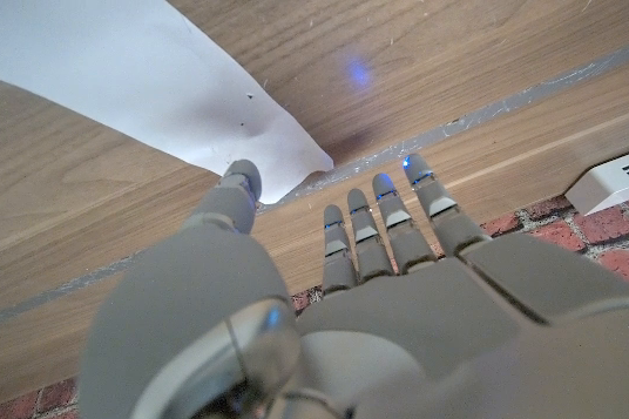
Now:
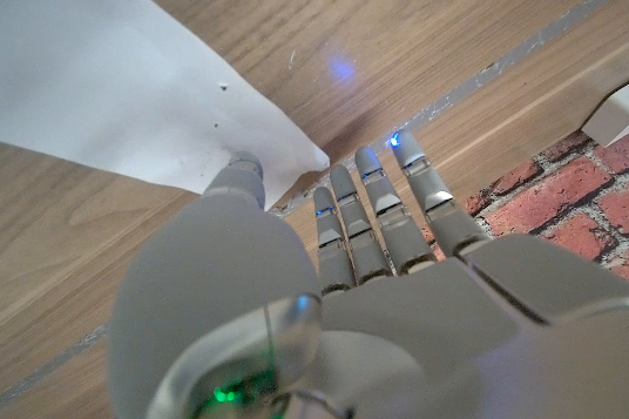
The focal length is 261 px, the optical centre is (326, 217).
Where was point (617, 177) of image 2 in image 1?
[590, 247]
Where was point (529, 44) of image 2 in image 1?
[496, 108]
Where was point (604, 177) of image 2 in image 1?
[578, 245]
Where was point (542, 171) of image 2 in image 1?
[522, 227]
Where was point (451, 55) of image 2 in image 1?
[417, 105]
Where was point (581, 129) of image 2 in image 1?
[564, 195]
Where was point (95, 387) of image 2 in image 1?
[64, 337]
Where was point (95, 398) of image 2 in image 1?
[63, 348]
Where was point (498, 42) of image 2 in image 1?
[463, 102]
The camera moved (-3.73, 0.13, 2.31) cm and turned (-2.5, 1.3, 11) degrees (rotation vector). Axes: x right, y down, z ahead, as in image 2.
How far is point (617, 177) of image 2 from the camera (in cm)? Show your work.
Same point in image 1: (590, 247)
Lens distortion: small
With the camera's turn undone = (590, 247) rotated by (2.5, -1.3, -11) degrees = (578, 186)
Disparity in x = 578 − 617 = -39 px
Pixels from centre = 578 − 326 = 252 px
Depth = (focal length × move right − pixels from centre × move ahead) ÷ disparity = (261 × (-3.73) − 252 × 2.31) ÷ (-39) = (-973.53 − 582.12) ÷ (-39) = -1555.65 ÷ (-39) = 39.9 cm
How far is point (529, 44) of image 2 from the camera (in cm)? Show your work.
Same point in image 1: (496, 108)
Lens distortion: small, but non-square pixels can throw off triangulation
Depth ≈ 21.3 cm
